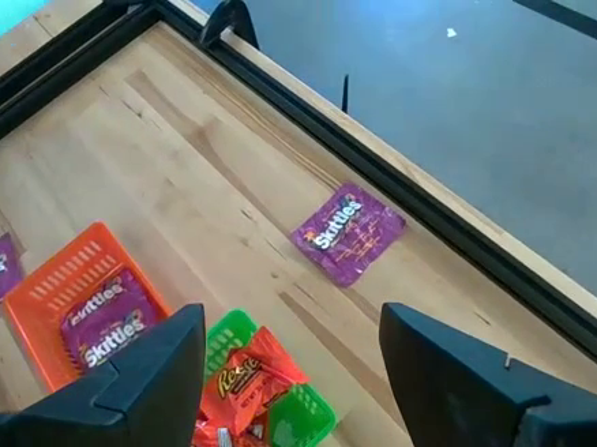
Operator: Does the orange bucket near column 92, row 259 appear to the left or to the right of the bright green square plastic bucket near column 300, row 414 in the frame?
Robot: left
Operator: From the camera's perspective, does the hand sit right or left of the purple candy packet near column 106, row 320?
Robot: right
Operator: If the gripper were moved 19 inches forward, would its fingertips stop short of the purple candy packet near column 106, row 320?
Robot: no
